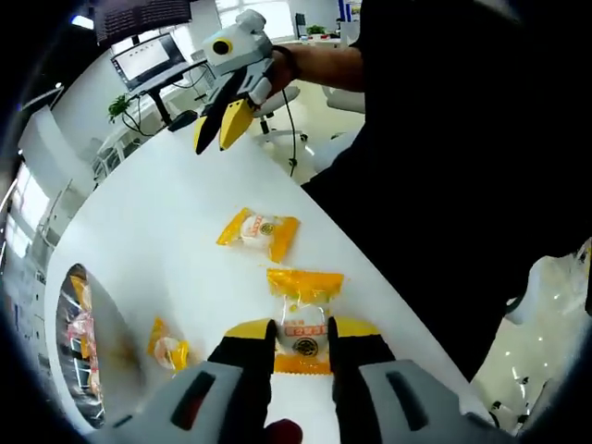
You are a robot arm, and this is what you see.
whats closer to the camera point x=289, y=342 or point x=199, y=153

Point x=289, y=342.

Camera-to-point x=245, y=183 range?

About 9.6 inches.

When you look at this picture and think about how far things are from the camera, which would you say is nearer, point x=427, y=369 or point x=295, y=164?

Point x=427, y=369.

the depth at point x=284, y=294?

About 4.7 inches.

